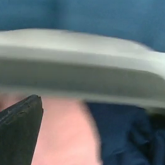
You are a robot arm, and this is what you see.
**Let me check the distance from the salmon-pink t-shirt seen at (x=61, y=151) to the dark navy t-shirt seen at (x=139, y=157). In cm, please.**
12.5

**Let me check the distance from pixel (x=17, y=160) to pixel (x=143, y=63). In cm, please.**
20.2

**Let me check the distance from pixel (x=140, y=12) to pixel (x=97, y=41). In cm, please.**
5.8

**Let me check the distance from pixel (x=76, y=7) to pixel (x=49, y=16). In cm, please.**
3.0

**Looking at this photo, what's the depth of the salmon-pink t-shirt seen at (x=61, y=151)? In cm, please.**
27.5

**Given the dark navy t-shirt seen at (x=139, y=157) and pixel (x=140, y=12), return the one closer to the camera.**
pixel (x=140, y=12)

